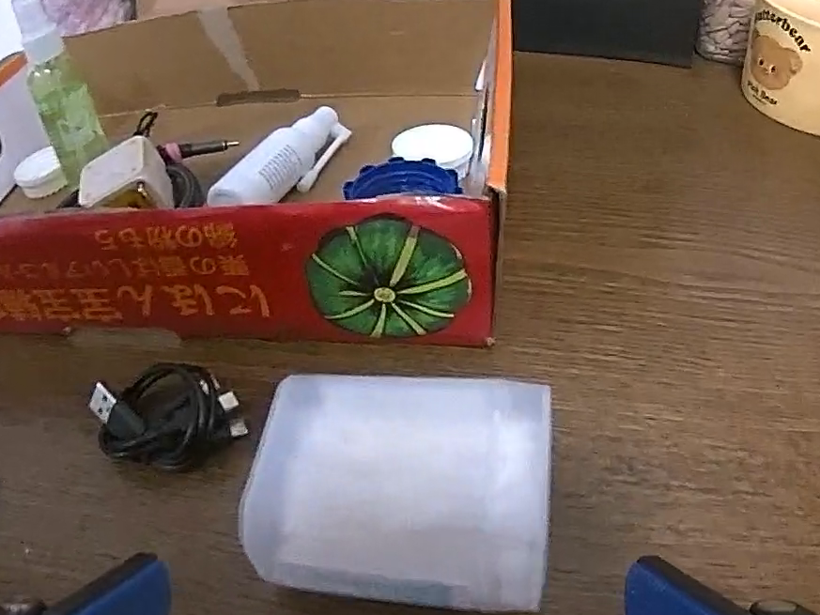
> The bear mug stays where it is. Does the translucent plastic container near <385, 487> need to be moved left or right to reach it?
right
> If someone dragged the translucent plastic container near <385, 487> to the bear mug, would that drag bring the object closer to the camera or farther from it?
farther
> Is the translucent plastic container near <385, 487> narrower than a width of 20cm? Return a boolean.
true
